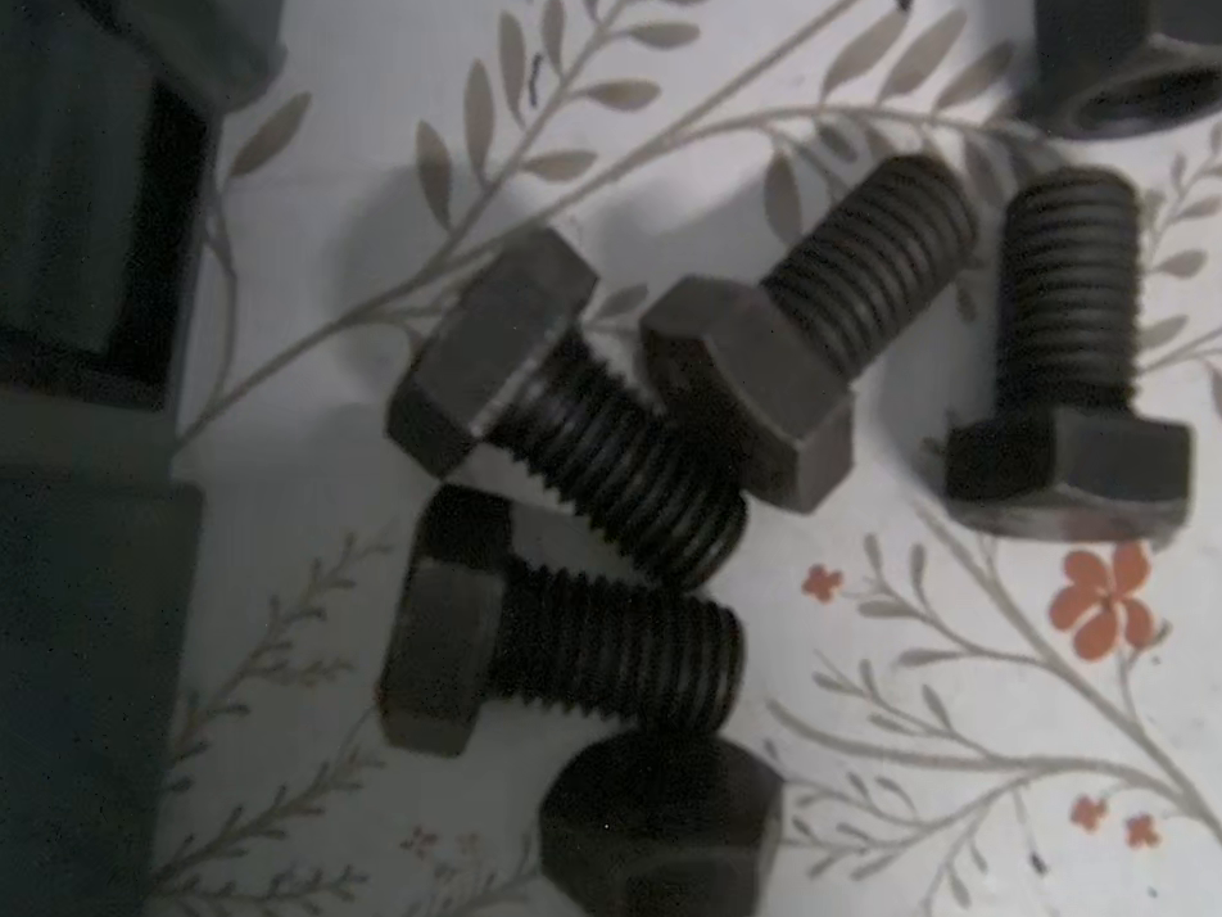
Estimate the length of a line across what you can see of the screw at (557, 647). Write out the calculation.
Actual size ~ 3.4 cm
Edge pixels: (397, 608), (737, 692)
Apparent size = sqrt((737 - 397)**2 + (692 - 608)**2) = 350 px
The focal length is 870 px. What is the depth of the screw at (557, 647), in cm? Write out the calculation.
Distance = focal length * actual size / apparent size = 870 * 3.4 / 350 = 8.5 cm
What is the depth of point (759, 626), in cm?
9.8
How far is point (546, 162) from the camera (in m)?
0.096
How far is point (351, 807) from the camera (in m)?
0.096
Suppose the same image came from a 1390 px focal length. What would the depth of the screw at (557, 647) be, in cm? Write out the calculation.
Distance = focal length * actual size / apparent size = 1390 * 3.4 / 350 = 13.5 cm
